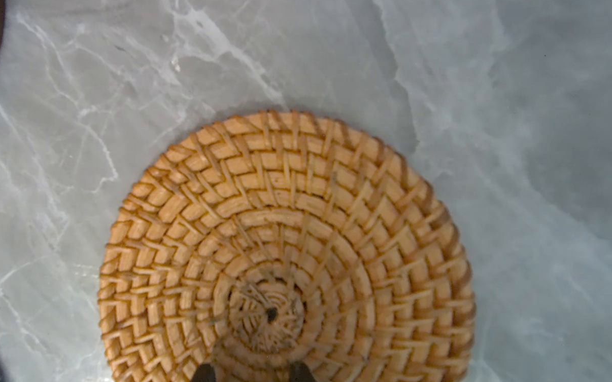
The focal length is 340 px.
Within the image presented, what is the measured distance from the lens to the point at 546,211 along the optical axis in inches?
4.21

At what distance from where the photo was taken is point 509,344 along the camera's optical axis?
109mm

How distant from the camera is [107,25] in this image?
0.10 metres

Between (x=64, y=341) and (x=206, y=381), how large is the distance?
0.06 m

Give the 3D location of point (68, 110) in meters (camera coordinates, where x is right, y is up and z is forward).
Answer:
(-0.074, 0.024, 0.096)

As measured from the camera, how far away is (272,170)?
0.10 metres

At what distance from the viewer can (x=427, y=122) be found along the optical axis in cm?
10.4

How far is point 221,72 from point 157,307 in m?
0.07

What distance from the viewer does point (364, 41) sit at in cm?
10.1

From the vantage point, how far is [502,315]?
0.355ft

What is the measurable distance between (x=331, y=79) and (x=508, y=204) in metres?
0.06

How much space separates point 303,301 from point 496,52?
84mm

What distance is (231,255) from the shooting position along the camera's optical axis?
9.7 cm

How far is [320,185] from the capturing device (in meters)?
0.10

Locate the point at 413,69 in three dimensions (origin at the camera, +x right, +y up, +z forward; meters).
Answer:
(0.029, 0.032, 0.102)

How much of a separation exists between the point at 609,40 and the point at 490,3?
32 millimetres

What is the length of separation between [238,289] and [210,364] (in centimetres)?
2.2

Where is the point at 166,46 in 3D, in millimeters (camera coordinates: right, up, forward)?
(-42, 41, 97)
